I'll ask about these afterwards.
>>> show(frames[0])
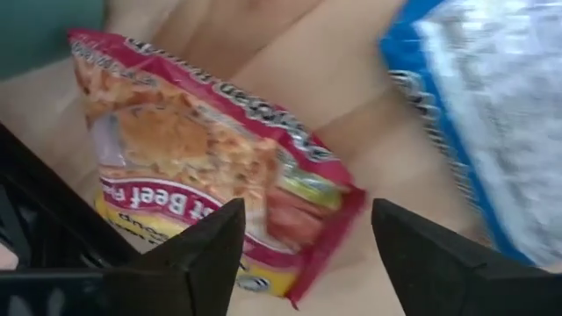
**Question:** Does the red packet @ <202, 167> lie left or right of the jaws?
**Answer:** left

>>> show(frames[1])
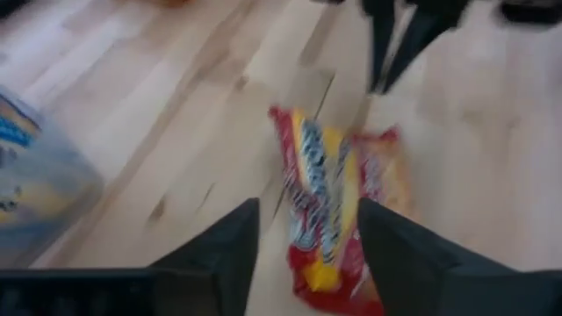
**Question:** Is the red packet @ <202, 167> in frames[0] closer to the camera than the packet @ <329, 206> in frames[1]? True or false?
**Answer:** True

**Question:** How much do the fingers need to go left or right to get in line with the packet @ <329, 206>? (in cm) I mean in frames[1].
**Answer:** right by 2.0

